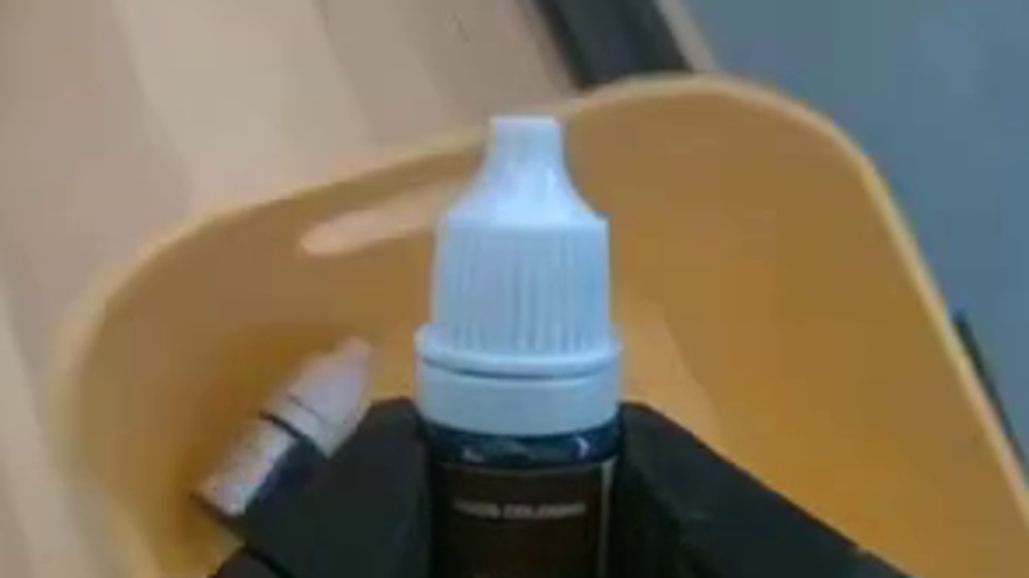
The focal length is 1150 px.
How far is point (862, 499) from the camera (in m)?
0.22
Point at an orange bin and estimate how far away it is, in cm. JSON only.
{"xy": [792, 348], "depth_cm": 22.5}
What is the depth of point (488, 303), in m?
0.10
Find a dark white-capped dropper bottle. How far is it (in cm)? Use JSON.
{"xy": [519, 338], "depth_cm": 9.4}
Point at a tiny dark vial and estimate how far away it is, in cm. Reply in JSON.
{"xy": [519, 488], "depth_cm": 9.2}
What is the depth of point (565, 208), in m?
0.10
